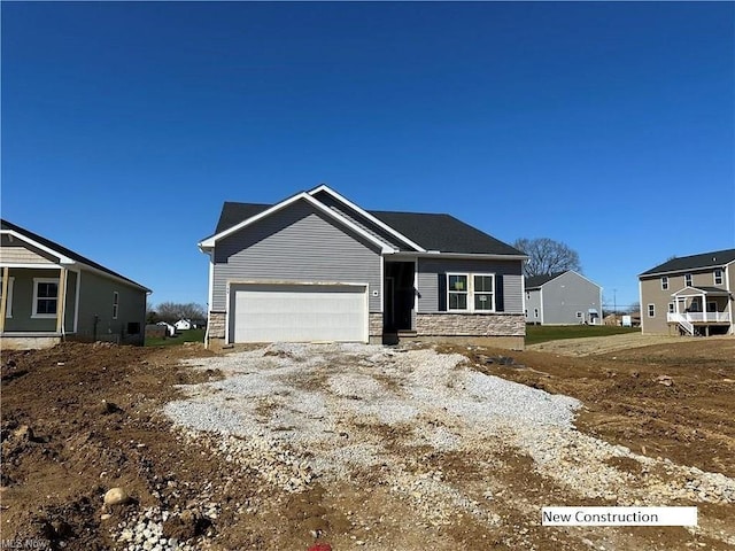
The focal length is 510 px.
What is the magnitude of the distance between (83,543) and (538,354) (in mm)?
15034

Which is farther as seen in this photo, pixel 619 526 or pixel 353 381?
pixel 353 381

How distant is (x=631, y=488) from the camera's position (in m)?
5.43

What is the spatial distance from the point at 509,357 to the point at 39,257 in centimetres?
1560

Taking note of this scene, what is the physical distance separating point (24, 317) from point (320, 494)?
59.5ft

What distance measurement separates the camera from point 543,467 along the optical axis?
6004mm

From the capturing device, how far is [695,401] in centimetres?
962

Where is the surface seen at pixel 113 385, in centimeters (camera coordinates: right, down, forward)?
(-507, 219, 1018)

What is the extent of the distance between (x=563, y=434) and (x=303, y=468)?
3.83m

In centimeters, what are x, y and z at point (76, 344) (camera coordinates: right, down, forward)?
(-938, 224, 1645)

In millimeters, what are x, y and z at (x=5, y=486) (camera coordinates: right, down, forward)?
(-3486, 2028, 4914)

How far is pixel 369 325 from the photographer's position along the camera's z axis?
58.8ft

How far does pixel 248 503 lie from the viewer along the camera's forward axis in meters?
4.84

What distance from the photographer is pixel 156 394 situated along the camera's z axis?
9.26 meters

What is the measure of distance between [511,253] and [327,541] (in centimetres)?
1703

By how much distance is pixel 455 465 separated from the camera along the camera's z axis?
6008 millimetres

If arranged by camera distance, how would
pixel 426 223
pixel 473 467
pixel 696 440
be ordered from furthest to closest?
pixel 426 223 > pixel 696 440 > pixel 473 467

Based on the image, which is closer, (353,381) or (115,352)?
(353,381)

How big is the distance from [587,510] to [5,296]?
58.7 ft

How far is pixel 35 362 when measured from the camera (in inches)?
540

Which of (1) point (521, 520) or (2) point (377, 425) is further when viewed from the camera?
(2) point (377, 425)

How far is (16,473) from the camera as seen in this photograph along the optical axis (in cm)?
527

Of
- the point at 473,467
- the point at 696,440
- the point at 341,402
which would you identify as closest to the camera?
the point at 473,467
